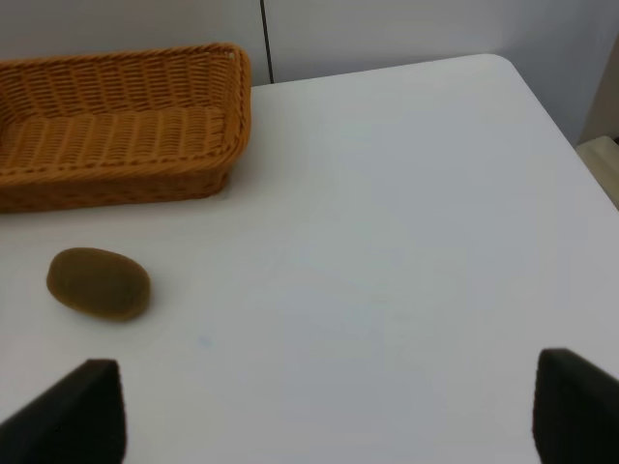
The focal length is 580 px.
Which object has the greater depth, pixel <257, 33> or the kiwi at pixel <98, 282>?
pixel <257, 33>
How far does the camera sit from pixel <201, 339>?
17.3 inches
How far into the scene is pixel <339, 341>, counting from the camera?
16.9 inches
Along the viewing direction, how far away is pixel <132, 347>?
17.3 inches
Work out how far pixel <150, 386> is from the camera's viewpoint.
16.4 inches
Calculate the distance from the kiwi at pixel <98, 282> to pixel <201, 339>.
3.4 inches
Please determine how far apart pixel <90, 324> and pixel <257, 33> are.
14.8 inches
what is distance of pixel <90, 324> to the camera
18.0 inches
